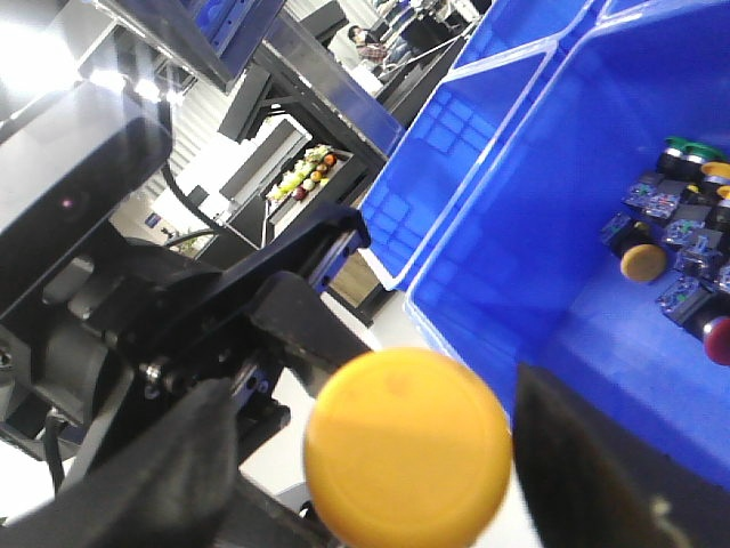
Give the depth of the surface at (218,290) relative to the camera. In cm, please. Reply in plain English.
The picture puts the surface at (218,290) at a depth of 18.0 centimeters.
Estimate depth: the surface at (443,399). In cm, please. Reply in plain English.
The surface at (443,399) lies at roughly 10.1 centimeters from the camera.
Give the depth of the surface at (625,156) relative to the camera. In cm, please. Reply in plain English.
In camera coordinates, the surface at (625,156) has a depth of 56.6 centimeters.
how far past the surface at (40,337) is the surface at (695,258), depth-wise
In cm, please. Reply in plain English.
Depth-wise, the surface at (695,258) exceeds the surface at (40,337) by 26.5 centimeters.
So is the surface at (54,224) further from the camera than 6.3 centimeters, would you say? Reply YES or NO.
YES.
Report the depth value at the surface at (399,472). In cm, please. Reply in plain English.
The z-distance from the camera to the surface at (399,472) is 9.4 centimeters.
